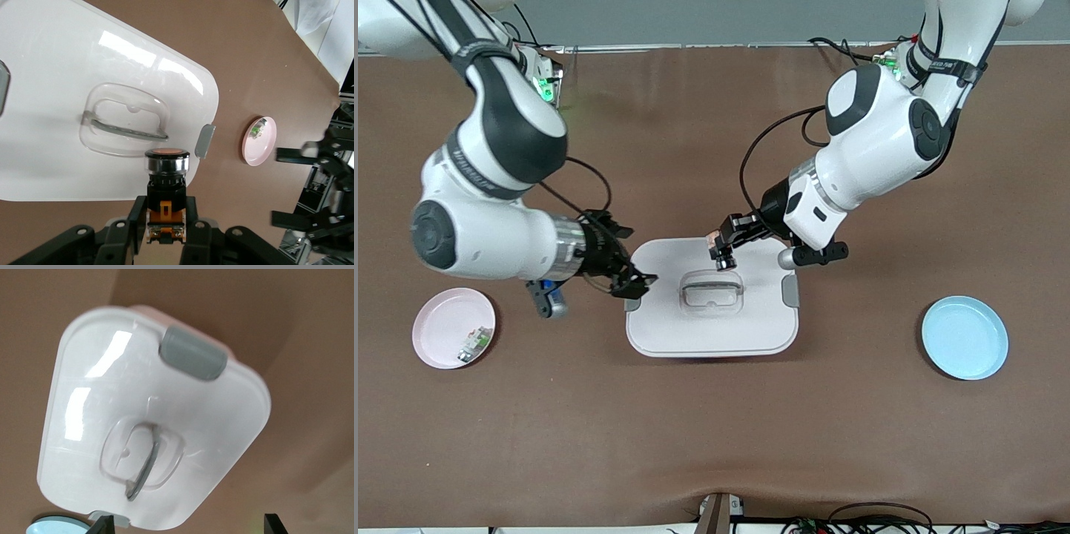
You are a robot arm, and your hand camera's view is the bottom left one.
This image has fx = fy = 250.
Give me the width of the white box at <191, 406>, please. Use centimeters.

About 23.6 cm across.

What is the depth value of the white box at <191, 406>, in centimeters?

About 28.1 cm from the camera.

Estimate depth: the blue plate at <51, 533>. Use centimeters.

The blue plate at <51, 533> sits about 70.3 cm away.

